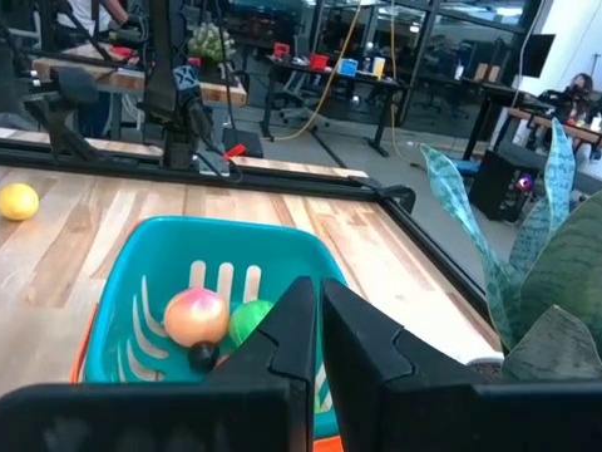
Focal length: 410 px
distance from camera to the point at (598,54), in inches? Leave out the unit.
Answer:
158.7
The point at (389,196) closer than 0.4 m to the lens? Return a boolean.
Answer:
false
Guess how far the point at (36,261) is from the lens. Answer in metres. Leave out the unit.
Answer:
0.505
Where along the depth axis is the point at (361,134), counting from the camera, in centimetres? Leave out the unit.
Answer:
402.5
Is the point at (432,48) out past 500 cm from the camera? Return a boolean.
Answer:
false
